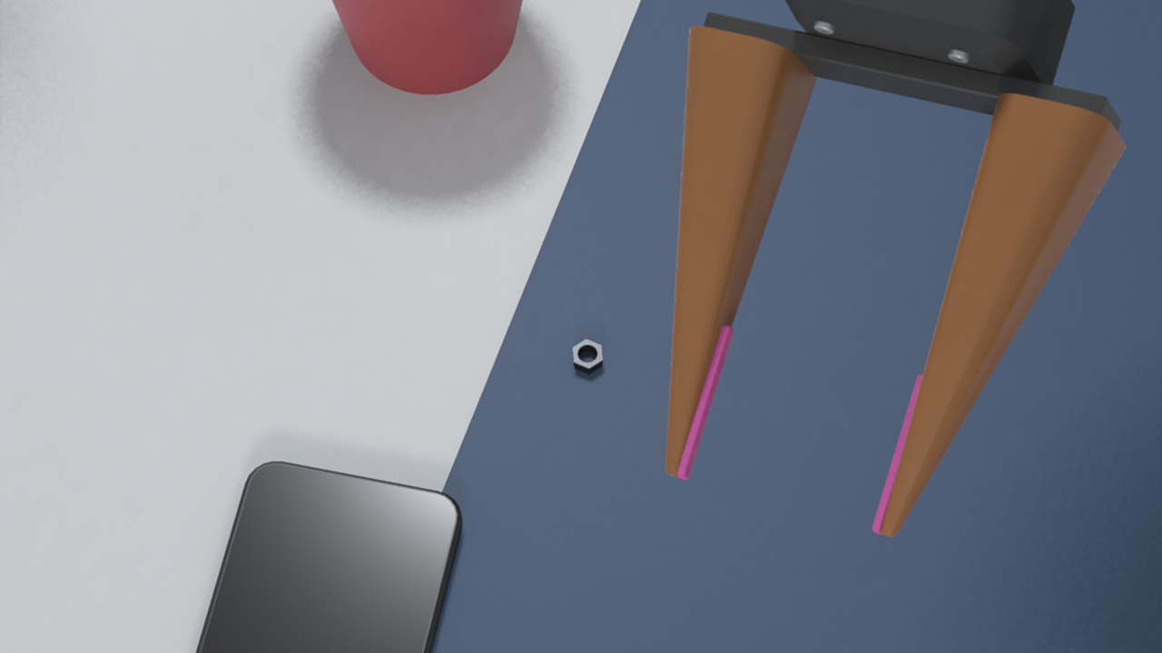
Could you estimate how far the nut at (587, 347) is from the camera? No need to be exact.
=> I'd estimate 102 cm.
whats closer to the camera pixel (958, 388) or pixel (337, 610)
=> Pixel (958, 388).
In this picture, how far from the camera is pixel (955, 84)? No need to be exact.
=> The camera is 72 cm from pixel (955, 84).
Does pixel (713, 222) appear closer to the camera than pixel (410, 59) in this picture? Yes or no?
=> yes
For this image, determine the depth of pixel (1094, 578). No need to be exact.
=> About 98 cm.
how far away is pixel (678, 147) from the camera in this shot
No need to be exact.
=> It's 106 cm away.
Between the nut at (587, 347) and pixel (337, 610), how far is it? No need to be exact.
=> Straight line: 13 cm.
